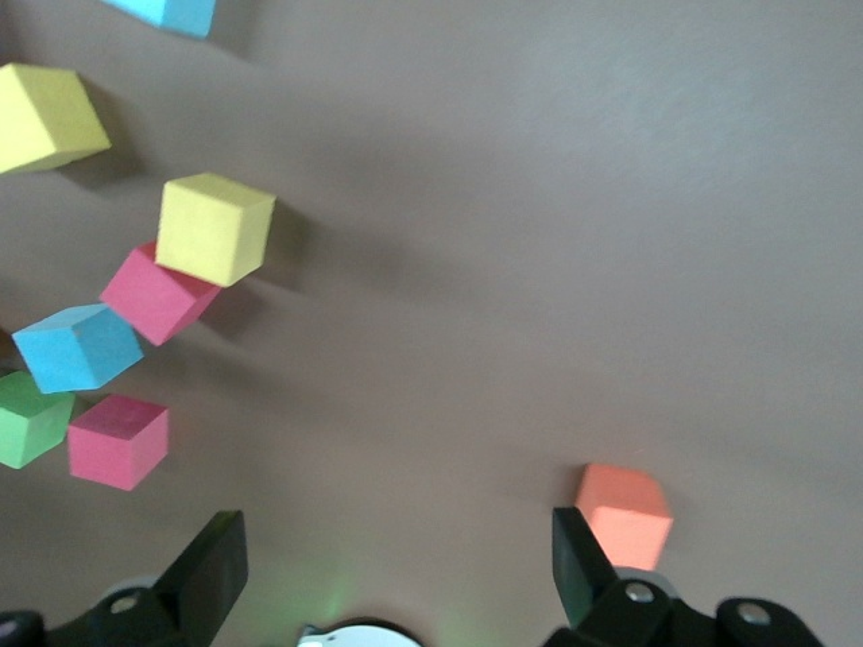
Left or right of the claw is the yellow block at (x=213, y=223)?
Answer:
left
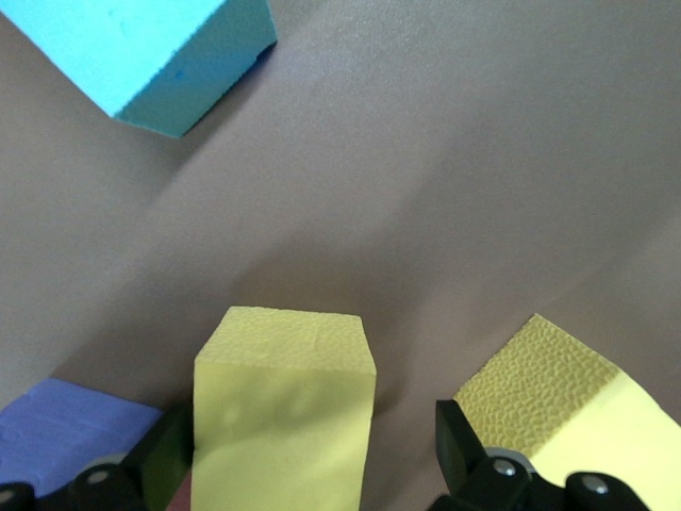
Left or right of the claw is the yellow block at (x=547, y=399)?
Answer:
right
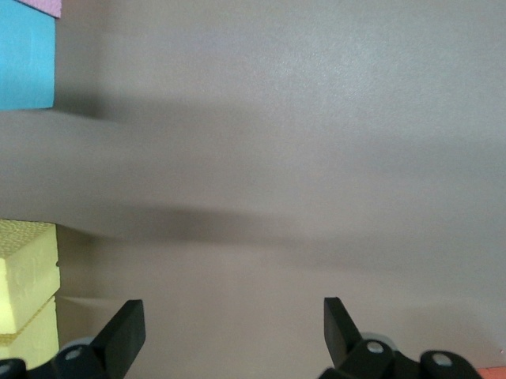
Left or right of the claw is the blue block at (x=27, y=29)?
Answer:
left
